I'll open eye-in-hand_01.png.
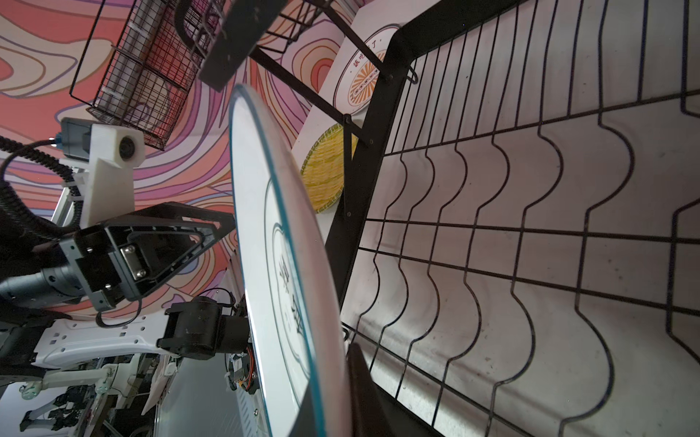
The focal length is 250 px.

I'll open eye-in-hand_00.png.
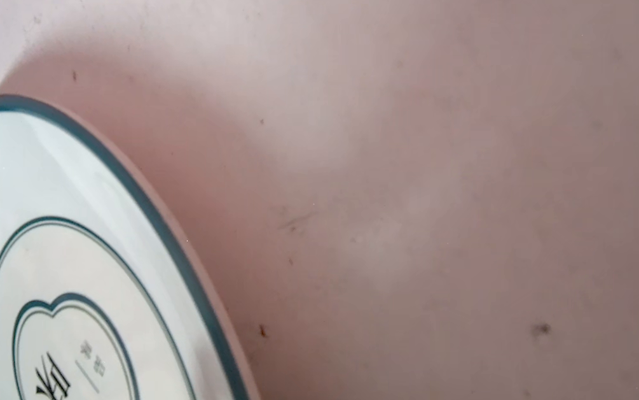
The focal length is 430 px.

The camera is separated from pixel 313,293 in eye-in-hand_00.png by 9.6 cm.
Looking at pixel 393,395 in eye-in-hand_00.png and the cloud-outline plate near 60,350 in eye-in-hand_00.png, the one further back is the cloud-outline plate near 60,350 in eye-in-hand_00.png.
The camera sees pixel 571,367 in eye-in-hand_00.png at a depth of 7.7 cm.
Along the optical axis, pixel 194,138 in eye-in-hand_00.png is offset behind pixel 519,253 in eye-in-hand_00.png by 2.6 cm.
